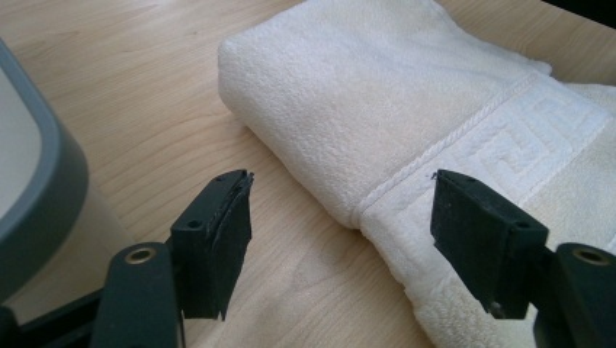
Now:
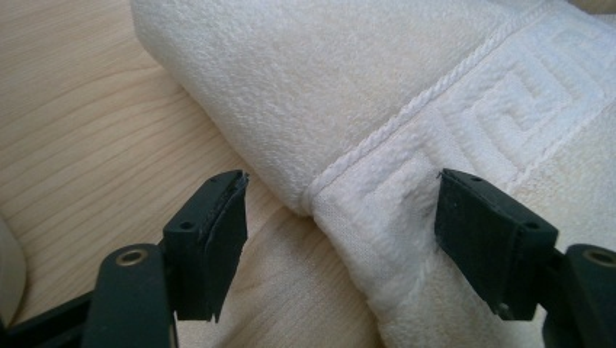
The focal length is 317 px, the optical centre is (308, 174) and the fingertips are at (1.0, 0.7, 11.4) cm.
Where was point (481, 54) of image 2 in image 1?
[480, 117]
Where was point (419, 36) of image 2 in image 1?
[434, 104]
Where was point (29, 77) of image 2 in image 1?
[130, 121]
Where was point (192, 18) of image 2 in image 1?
[270, 84]
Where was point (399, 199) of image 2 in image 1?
[426, 215]
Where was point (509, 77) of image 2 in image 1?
[501, 134]
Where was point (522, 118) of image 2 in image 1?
[514, 163]
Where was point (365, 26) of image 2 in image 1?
[396, 95]
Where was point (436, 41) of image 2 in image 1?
[447, 107]
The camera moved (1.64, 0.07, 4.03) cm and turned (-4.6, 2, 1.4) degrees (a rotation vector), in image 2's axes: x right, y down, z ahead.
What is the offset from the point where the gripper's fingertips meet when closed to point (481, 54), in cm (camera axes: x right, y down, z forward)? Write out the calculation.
In image 1: (480, 117)
Lens distortion: small
With the camera's turn undone = (480, 117) rotated by (4.6, -2, -1.4) degrees = (467, 87)
Disparity in y = 87 − 54 = 33 px
Pixels from centre = 87 − 174 = -87 px
Depth = (focal length × move down − pixels from centre × move ahead) / disparity = (317 × 0.07 − (-87) × 4.03) / 33 = (22.19 − (-350.61)) / 33 = 372.8 / 33 = 11.3 cm
Right of the camera = (x − centre x) × depth / focal length = (481 − 308) × 11.3 / 317 = 6.2 cm
Down from the camera = (y − centre y) × depth / focal length = (54 − 174) × 11.3 / 317 = -4.3 cm
From the fingertips = (right, down, depth) − fingertips = (6.2, -4.3, 11.3) − (1.0, 0.7, 11.4) = (5.2, -5.0, -0.1) cm
Between the fingers? no
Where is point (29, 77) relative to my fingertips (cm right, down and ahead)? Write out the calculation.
In image 1: (130, 121)
Lens distortion: small
With the camera's turn undone = (130, 121) rotated by (4.6, -2, -1.4) degrees = (110, 98)
Disparity in x = 110 − 29 = 81 px
Pixels from centre = 110 − 308 = -198 px
Depth = (focal length × move right − pixels from centre × move ahead) / disparity = (317 × 1.64 − (-198) × 4.03) / 81 = (519.88 − (-797.94)) / 81 = 1317.82 / 81 = 16.3 cm
Right of the camera ≈ -14.5 cm
Down from the camera ≈ -5.0 cm
From the fingertips = (right, down, depth) − fingertips = (-14.5, -5.0, 16.3) − (1.0, 0.7, 11.4) = (-15.5, -5.7, 4.9) cm
Between the fingers? no
